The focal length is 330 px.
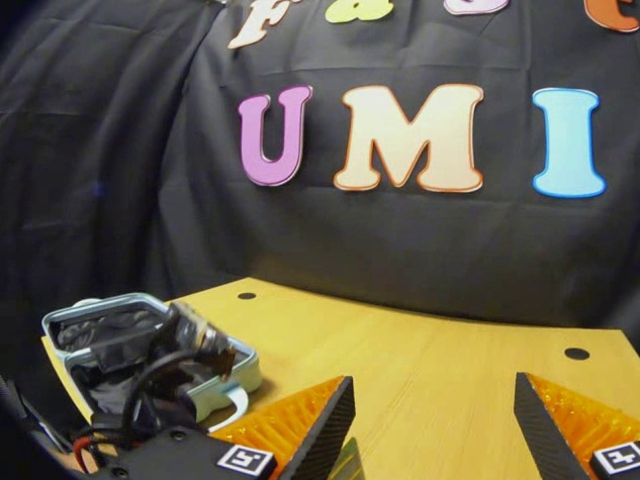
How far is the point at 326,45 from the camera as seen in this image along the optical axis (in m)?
0.795

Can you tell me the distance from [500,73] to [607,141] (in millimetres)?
316

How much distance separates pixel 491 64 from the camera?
0.585m

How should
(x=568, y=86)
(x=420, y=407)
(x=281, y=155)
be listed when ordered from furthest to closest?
(x=281, y=155) → (x=568, y=86) → (x=420, y=407)

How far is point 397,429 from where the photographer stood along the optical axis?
0.366m

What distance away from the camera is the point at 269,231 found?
0.933 m

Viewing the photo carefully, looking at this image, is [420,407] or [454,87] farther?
[454,87]

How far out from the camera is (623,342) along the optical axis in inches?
16.74

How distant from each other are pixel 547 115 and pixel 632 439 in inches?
29.35

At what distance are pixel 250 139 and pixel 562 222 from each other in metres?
0.881

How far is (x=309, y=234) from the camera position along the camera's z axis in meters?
0.867

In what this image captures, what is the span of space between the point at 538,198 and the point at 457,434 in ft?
1.840

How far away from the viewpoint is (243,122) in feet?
3.080

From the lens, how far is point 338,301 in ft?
2.766

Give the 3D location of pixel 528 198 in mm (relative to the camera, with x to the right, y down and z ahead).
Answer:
(441, -105, 583)

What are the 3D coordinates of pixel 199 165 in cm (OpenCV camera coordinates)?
(-44.5, -28.2, 106.4)

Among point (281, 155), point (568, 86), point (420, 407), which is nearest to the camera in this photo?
point (420, 407)

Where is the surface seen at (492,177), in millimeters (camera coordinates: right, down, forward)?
(370, -160, 619)

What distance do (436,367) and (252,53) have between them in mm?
1165

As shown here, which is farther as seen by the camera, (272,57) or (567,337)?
(272,57)

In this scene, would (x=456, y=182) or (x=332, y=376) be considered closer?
(x=332, y=376)

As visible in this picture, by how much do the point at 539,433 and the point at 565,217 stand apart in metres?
0.655

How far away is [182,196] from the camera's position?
112.3 cm
